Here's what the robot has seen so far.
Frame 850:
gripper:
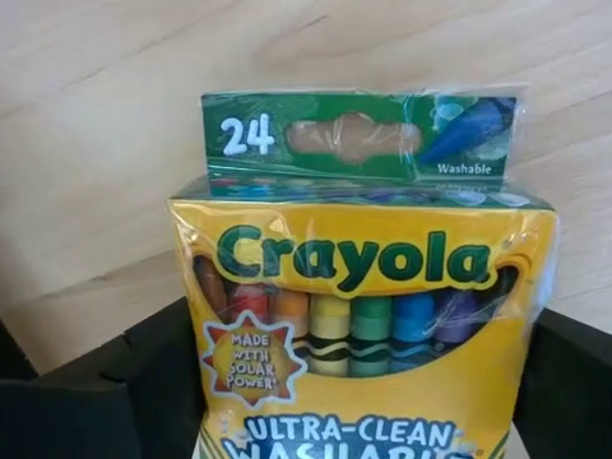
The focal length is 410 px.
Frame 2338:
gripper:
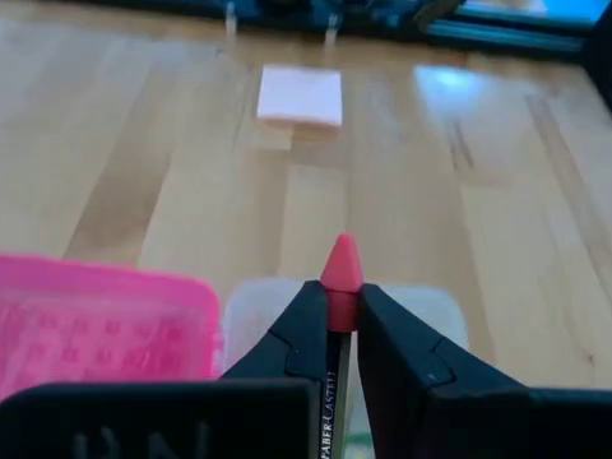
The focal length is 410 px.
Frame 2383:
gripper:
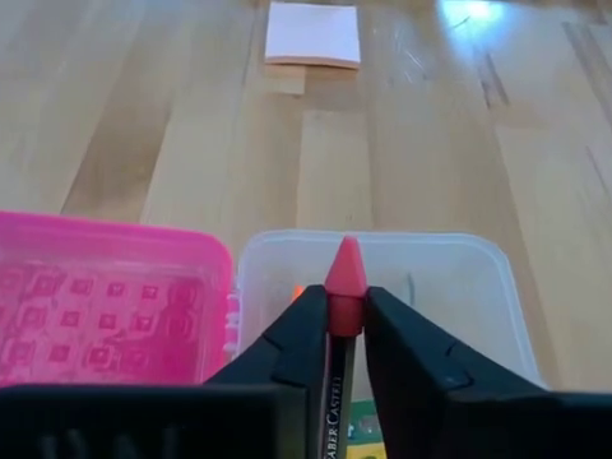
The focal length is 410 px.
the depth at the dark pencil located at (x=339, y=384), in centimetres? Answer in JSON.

{"value_cm": 9.8}

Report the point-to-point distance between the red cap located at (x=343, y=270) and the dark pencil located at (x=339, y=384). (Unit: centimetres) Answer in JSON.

{"value_cm": 2.7}

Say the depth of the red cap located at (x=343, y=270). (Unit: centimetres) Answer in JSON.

{"value_cm": 10.4}

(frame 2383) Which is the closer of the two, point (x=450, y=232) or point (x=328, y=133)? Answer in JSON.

{"value": "point (x=450, y=232)"}

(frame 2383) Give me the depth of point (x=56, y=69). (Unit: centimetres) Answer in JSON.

{"value_cm": 31.4}

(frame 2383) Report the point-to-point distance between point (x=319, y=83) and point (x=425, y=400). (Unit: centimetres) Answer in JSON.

{"value_cm": 29.3}

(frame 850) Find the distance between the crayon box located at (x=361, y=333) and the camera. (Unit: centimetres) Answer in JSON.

{"value_cm": 8.0}

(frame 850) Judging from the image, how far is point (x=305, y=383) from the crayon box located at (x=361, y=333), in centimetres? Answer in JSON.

{"value_cm": 1.6}

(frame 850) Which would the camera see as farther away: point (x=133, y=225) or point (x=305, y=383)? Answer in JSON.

{"value": "point (x=133, y=225)"}

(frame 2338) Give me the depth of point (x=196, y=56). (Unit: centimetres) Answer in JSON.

{"value_cm": 41.7}

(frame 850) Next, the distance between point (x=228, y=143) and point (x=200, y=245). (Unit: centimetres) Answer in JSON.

{"value_cm": 2.6}

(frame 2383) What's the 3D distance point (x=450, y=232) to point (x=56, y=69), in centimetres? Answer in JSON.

{"value_cm": 31.2}

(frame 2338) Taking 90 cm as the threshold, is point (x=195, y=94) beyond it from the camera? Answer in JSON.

{"value": false}

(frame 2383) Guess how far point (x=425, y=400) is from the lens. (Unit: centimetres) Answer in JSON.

{"value_cm": 6.3}

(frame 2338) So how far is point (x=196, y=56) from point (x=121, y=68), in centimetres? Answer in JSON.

{"value_cm": 7.3}

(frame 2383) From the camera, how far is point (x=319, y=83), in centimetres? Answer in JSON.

{"value_cm": 32.1}

